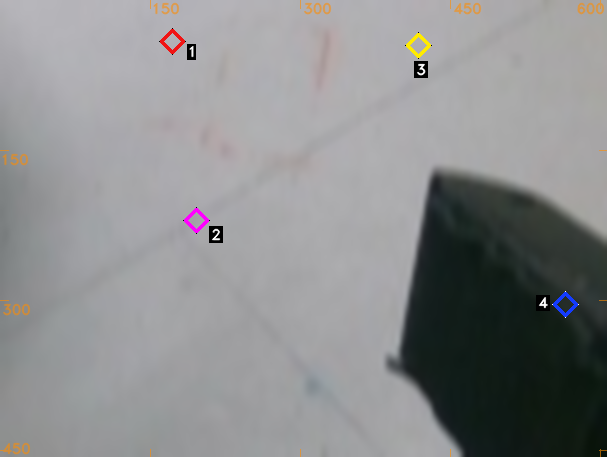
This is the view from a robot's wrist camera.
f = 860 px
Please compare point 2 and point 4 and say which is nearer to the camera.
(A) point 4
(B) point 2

(A) point 4

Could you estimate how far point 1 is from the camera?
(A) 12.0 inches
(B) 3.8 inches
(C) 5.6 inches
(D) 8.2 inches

(D) 8.2 inches

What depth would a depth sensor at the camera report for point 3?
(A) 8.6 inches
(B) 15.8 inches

(A) 8.6 inches

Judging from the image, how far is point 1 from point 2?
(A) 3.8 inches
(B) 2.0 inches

(B) 2.0 inches

